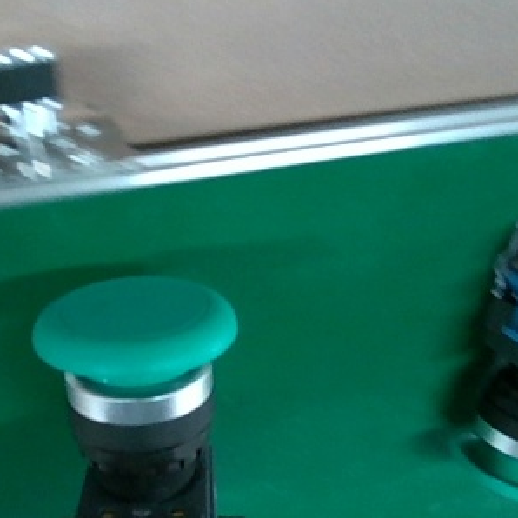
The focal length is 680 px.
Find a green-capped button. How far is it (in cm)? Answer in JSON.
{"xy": [141, 331], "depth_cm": 12.9}
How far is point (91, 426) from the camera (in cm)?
12.8
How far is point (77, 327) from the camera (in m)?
0.13
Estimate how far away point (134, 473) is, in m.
0.13
